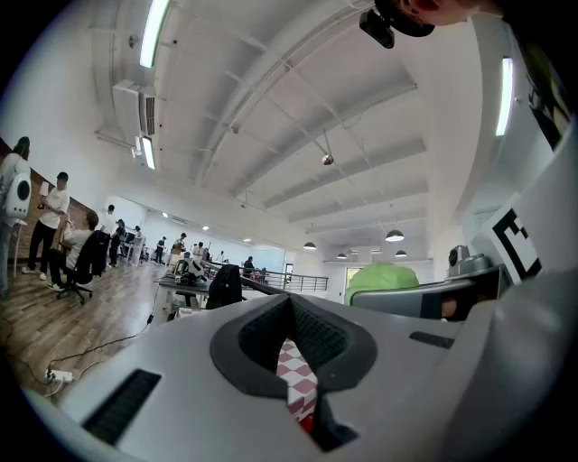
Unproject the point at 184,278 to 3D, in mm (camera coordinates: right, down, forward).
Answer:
(-1322, 614, 1459)

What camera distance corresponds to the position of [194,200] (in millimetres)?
4151

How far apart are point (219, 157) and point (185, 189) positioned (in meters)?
1.937

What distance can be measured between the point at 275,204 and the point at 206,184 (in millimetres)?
2660

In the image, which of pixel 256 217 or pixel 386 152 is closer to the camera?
pixel 386 152

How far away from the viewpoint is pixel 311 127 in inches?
87.40

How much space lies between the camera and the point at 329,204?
4.955 m

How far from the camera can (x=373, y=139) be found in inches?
87.14

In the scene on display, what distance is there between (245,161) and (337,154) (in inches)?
90.53

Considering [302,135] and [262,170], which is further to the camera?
[262,170]

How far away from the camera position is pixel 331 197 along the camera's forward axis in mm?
4459

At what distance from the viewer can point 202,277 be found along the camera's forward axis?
1.834m

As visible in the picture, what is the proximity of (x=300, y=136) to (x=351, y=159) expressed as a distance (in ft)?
4.353

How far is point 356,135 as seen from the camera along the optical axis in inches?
88.29

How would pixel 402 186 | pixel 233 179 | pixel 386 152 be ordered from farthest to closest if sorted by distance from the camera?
pixel 233 179 > pixel 402 186 > pixel 386 152

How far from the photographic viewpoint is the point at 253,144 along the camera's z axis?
8.976 ft

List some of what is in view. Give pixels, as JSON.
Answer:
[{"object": "vegetable", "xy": [383, 279]}]

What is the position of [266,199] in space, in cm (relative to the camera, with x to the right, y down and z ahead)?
(-85.9, -127.0, 548.9)
